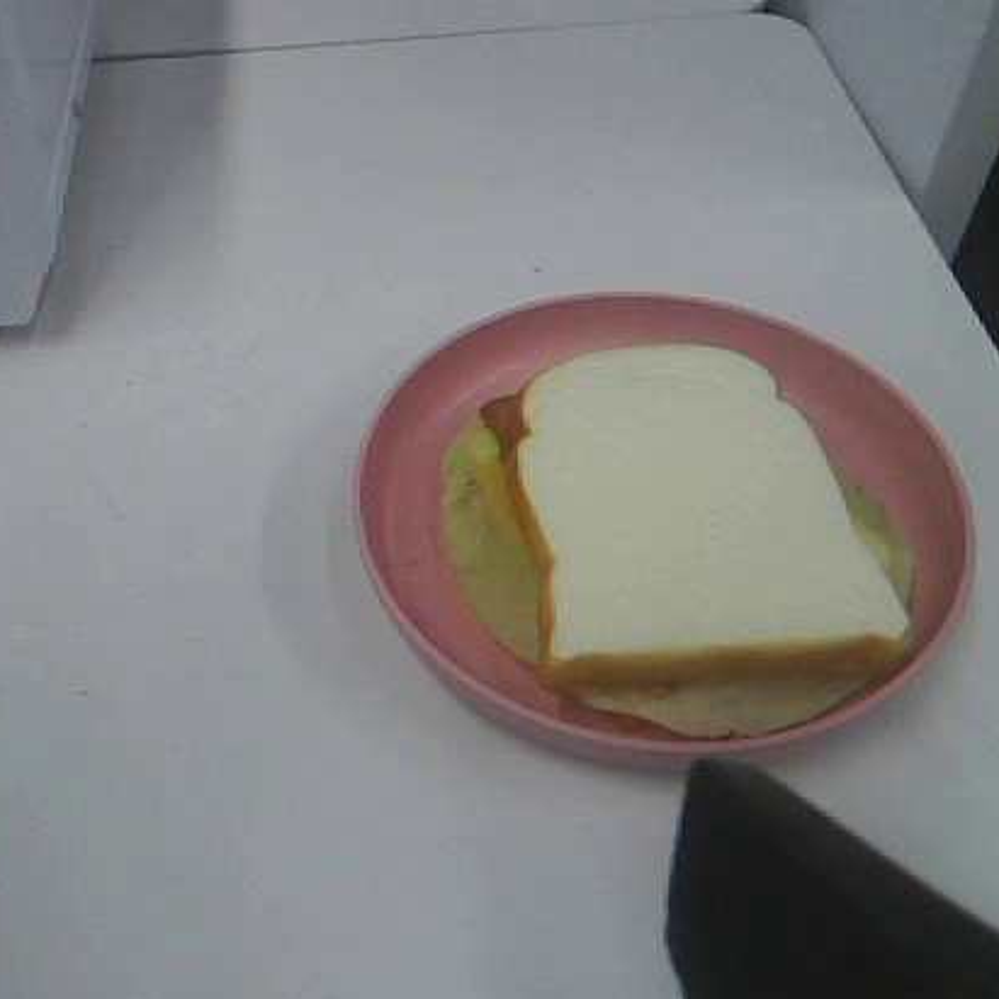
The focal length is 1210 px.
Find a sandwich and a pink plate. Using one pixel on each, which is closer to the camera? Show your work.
Sandwich: pixel (696, 511), depth: about 39.3 cm
Pink plate: pixel (392, 484), depth: about 45.3 cm
Compare the depths: 39.3 < 45.3
Closer to the camera: sandwich
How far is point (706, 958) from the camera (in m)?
0.112
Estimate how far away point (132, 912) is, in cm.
36.6
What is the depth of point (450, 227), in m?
0.578
